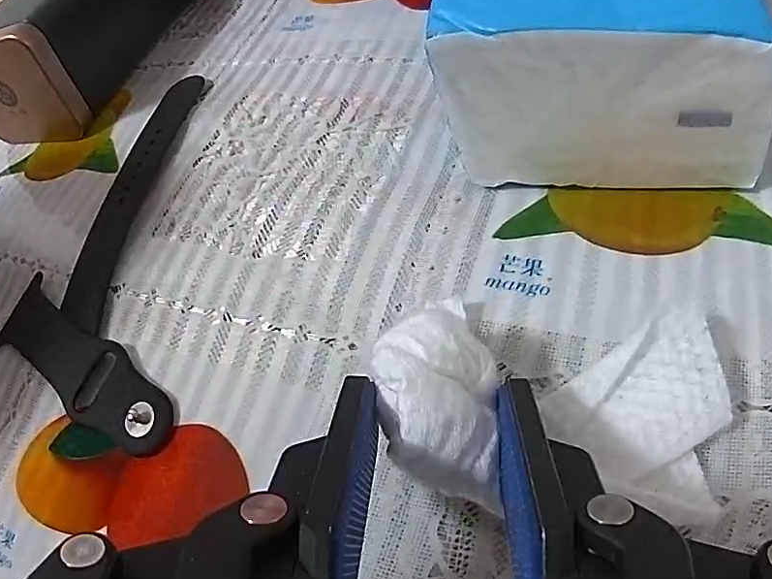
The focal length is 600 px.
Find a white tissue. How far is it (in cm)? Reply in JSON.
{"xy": [437, 378], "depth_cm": 11.0}
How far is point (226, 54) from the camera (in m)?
0.254
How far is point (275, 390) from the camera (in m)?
0.147
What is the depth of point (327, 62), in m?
0.233
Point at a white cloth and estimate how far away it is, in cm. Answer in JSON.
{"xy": [653, 400], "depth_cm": 12.4}
